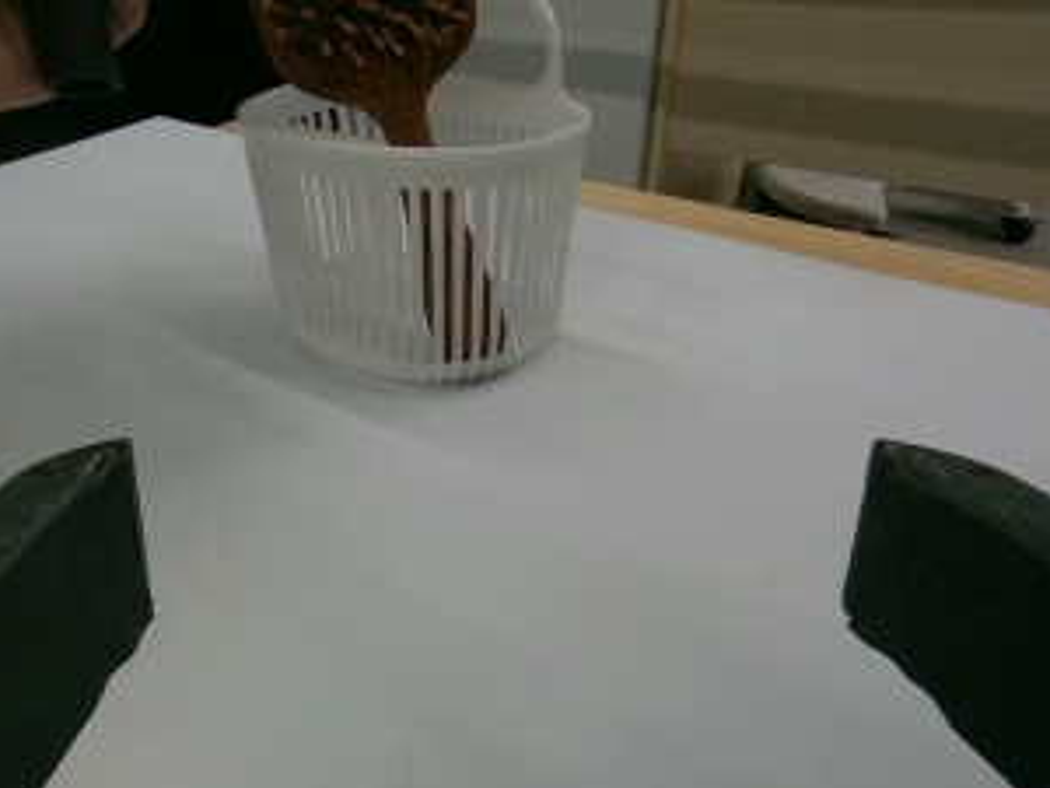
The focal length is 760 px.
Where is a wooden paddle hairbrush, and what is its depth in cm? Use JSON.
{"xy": [362, 54], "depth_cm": 27.4}
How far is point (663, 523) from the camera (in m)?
0.238
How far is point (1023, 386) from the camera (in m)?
0.288
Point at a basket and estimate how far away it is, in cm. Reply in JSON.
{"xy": [418, 236], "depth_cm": 26.4}
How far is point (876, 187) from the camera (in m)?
1.793
